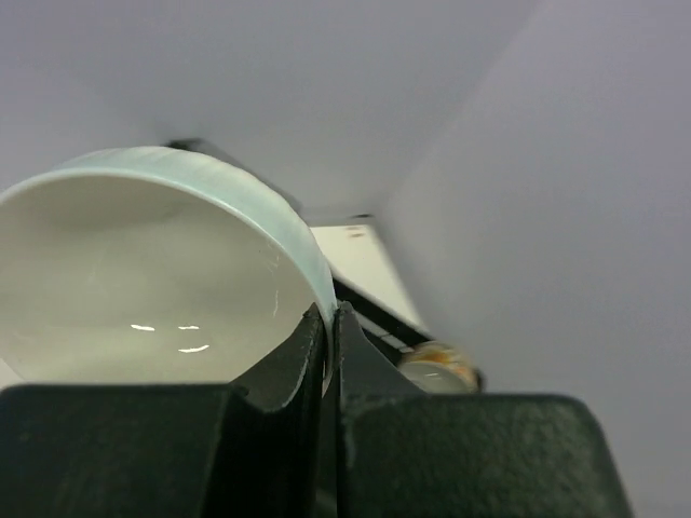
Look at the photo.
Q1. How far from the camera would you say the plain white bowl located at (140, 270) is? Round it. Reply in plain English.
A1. The plain white bowl located at (140, 270) has a depth from the camera of 0.17 meters.

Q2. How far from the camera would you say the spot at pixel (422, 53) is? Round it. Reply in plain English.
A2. The spot at pixel (422, 53) has a depth from the camera of 0.59 meters.

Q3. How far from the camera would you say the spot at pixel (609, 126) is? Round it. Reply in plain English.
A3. The spot at pixel (609, 126) has a depth from the camera of 0.56 meters.

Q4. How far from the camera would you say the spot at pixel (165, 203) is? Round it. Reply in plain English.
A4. The spot at pixel (165, 203) has a depth from the camera of 0.15 meters.

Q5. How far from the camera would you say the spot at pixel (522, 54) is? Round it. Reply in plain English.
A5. The spot at pixel (522, 54) has a depth from the camera of 0.65 meters.

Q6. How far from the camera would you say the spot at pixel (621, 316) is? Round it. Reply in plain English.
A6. The spot at pixel (621, 316) has a depth from the camera of 0.57 meters.

